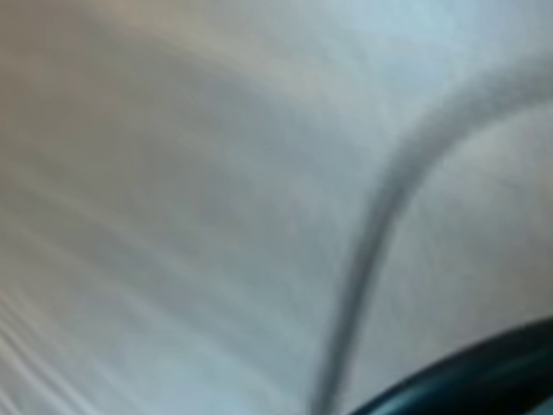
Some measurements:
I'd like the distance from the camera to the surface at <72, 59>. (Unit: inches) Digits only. 12.9
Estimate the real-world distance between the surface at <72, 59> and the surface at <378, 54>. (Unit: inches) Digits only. 5.5
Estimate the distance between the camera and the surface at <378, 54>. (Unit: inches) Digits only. 9.7
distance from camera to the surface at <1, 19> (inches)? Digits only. 14.0
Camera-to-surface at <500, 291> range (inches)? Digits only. 8.8
